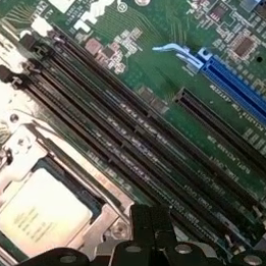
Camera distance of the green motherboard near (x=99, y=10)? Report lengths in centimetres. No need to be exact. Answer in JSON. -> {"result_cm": 20}
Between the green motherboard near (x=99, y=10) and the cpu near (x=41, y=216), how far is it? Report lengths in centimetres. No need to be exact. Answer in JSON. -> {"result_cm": 11}
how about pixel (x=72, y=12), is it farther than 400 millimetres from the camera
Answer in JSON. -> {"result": false}
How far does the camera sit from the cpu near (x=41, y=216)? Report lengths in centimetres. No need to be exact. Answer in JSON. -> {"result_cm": 21}
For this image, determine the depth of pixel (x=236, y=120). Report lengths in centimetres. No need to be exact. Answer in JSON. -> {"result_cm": 20}
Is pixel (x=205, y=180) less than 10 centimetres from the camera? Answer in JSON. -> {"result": false}
